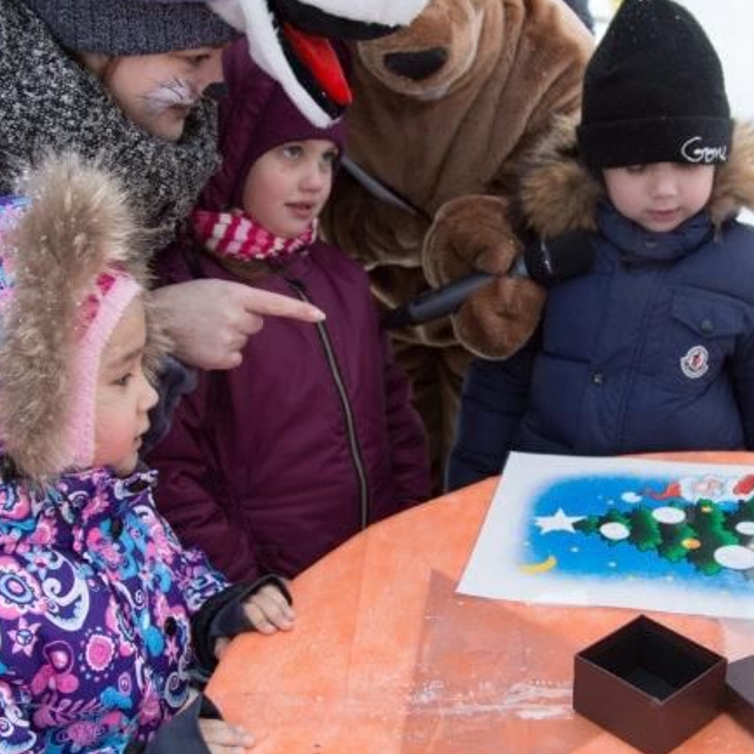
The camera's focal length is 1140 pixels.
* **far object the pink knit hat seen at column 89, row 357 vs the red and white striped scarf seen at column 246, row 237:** the red and white striped scarf
